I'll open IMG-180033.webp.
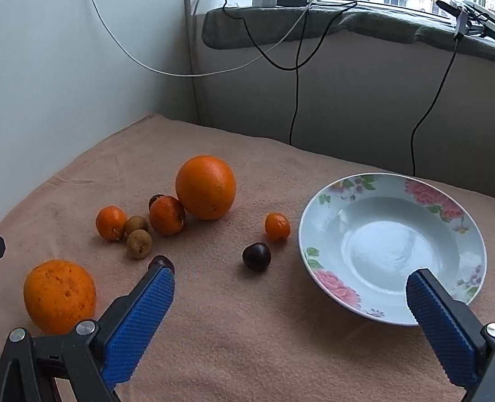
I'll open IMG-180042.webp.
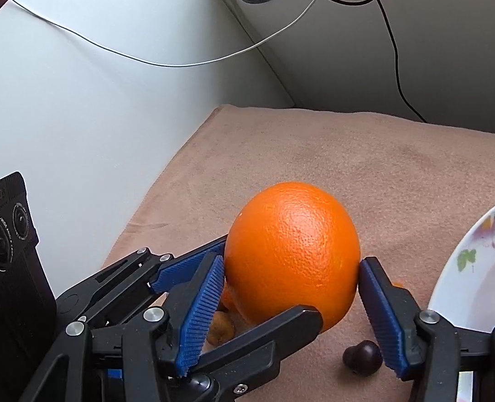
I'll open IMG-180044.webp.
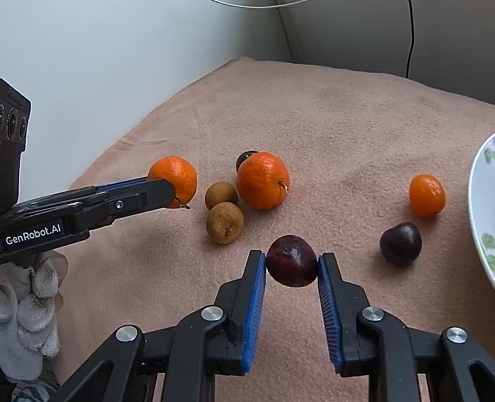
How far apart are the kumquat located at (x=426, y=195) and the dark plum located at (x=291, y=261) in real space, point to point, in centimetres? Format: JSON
{"value_cm": 10.0}
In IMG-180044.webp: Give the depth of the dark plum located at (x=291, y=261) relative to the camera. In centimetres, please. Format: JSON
{"value_cm": 11.3}
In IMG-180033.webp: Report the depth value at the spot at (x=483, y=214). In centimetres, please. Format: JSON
{"value_cm": 25.4}
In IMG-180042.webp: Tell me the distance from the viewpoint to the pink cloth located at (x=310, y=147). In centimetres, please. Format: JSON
{"value_cm": 28.0}
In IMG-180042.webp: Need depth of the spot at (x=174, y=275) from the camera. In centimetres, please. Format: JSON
{"value_cm": 14.8}
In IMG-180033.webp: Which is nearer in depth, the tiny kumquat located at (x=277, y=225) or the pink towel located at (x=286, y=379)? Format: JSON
{"value": "pink towel"}
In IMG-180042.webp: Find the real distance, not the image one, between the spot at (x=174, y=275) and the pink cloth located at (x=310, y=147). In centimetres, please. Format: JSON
{"value_cm": 19.3}
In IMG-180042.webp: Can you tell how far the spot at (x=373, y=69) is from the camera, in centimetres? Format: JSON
{"value_cm": 34.2}
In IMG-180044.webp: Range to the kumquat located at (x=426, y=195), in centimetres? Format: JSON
{"value_cm": 14.6}
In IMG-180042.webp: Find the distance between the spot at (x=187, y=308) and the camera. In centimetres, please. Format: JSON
{"value_cm": 8.4}
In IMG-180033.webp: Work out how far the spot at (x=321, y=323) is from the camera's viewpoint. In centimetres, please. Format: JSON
{"value_cm": 20.0}
